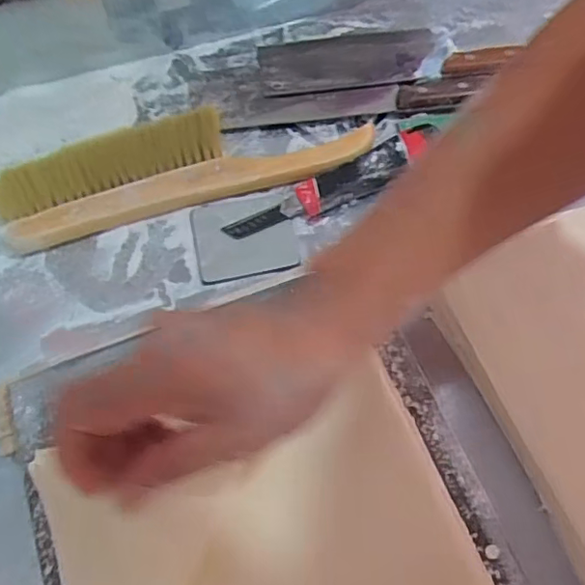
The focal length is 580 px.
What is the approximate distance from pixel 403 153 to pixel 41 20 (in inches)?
14.16

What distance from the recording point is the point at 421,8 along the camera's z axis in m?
0.663

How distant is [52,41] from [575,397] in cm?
56.6

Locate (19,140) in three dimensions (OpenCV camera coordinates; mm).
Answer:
(-263, -146, 554)

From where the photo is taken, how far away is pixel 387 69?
23.33 inches

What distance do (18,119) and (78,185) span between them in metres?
0.112

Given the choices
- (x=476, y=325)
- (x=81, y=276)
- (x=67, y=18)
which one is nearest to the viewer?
(x=476, y=325)

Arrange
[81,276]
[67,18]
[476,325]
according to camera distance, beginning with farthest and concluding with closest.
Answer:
[67,18] → [81,276] → [476,325]

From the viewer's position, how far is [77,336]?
46.1cm

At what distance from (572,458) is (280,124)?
38.3 centimetres

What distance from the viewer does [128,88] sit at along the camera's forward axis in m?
0.587

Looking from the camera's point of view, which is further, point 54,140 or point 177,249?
point 54,140

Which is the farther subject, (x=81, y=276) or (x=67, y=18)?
(x=67, y=18)

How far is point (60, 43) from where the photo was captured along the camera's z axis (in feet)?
1.864

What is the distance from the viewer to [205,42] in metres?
0.616

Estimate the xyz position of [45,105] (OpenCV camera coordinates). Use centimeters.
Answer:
(-23.8, -18.1, 55.6)

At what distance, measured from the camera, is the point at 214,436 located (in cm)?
26.4

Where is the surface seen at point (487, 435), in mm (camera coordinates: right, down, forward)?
(142, 104, 417)

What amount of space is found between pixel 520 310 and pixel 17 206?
0.422m

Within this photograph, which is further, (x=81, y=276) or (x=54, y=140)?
(x=54, y=140)

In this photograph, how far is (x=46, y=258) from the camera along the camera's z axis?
48.8cm

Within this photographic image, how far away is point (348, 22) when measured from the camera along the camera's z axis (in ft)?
2.115

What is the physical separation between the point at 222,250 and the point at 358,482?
23.0 cm
